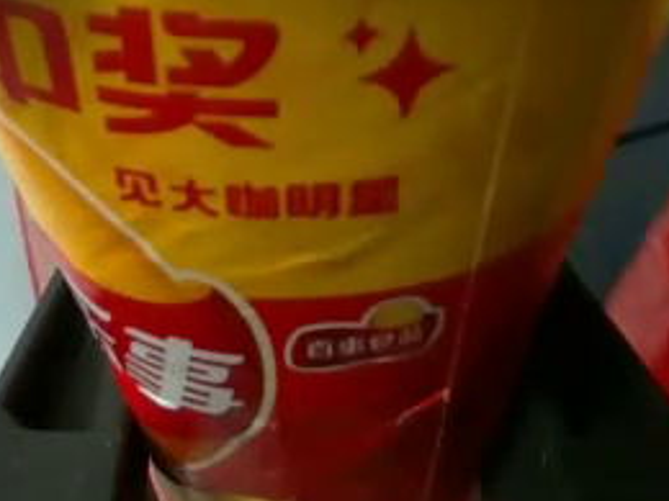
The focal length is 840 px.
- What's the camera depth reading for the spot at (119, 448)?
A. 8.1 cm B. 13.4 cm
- A. 8.1 cm
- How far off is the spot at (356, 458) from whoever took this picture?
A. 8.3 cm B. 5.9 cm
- A. 8.3 cm
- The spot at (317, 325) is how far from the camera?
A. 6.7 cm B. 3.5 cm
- A. 6.7 cm
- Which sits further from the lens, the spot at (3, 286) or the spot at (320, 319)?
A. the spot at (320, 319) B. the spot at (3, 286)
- B. the spot at (3, 286)
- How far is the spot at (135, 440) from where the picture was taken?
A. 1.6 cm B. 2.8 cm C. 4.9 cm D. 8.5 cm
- D. 8.5 cm
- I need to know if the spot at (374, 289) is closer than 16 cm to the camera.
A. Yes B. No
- A. Yes
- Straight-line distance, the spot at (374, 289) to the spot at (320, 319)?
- 0.5 cm.
